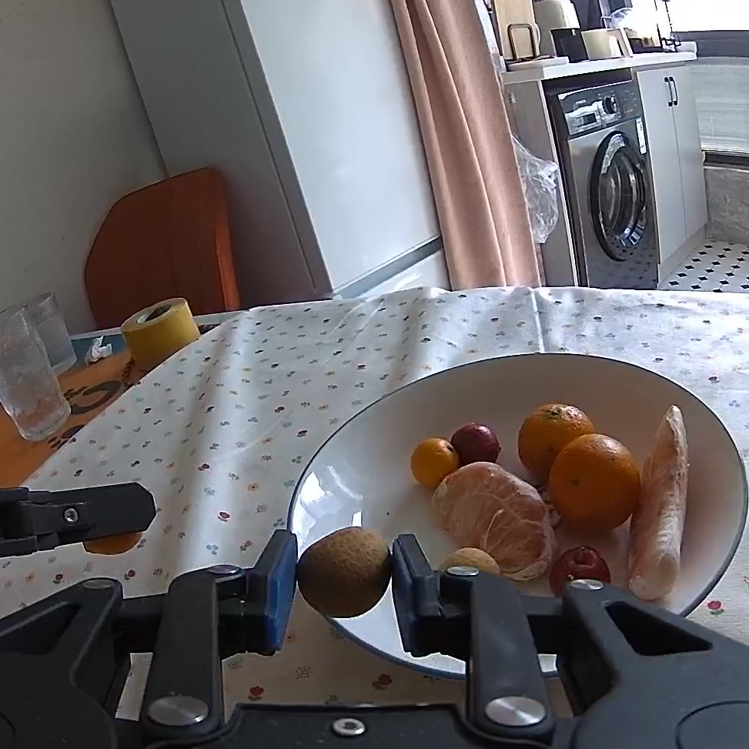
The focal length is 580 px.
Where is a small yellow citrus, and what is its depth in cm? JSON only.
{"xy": [433, 460], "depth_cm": 28.8}
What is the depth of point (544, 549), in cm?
22.6
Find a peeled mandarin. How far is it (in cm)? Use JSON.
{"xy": [493, 519], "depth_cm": 24.2}
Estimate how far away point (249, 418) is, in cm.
42.9
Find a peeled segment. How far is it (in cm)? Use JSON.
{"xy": [660, 506], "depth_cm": 19.4}
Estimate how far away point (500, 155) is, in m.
1.19
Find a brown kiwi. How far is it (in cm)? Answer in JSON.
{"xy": [343, 571], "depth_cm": 12.3}
